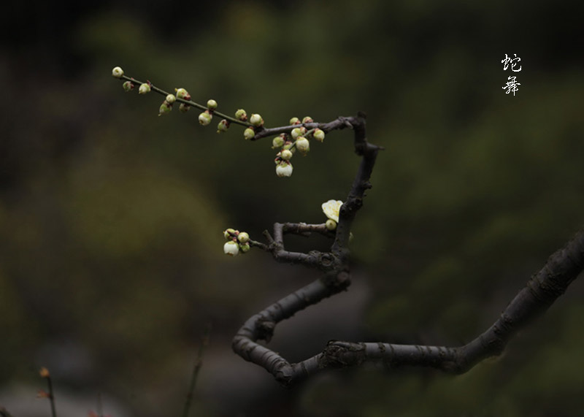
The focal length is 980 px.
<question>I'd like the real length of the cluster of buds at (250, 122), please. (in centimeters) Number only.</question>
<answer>11.0</answer>
